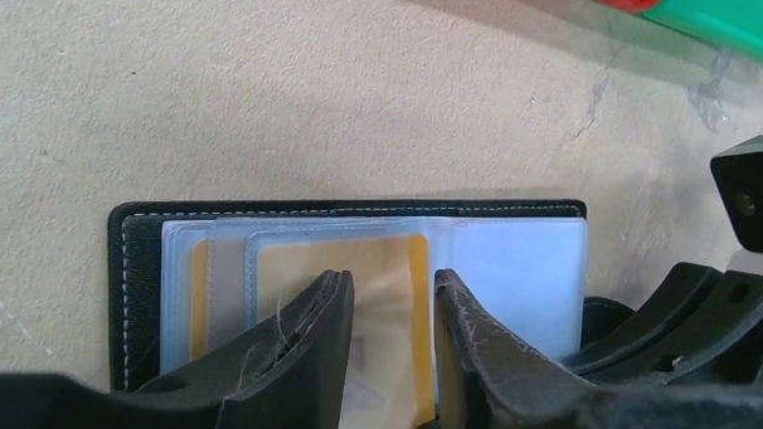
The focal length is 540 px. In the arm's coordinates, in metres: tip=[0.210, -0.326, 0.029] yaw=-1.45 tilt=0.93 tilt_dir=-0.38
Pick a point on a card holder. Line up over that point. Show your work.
Card holder: at (136, 218)
Where the gripper would land: (366, 274)
Error right in the image ≈ -0.059 m
Error up in the image ≈ 0.019 m
Image right, in the arm's axes = (cos(yaw), sin(yaw)) = (cos(-1.45), sin(-1.45)) = (0.121, -0.993)
Image up, in the arm's axes = (-sin(yaw), cos(yaw)) = (0.993, 0.121)
Move = error right × image right + error up × image up = -0.059 × (0.121, -0.993) + 0.019 × (0.993, 0.121) = (0.012, 0.061) m
Goal = tip + move = (0.210, -0.326) + (0.012, 0.061) = (0.222, -0.265) m
Distance to move = √(0.012² + 0.061²) = 0.062 m
Lined up before moving (within 0.02 m)? 0.062 ≥ 0.02, so no
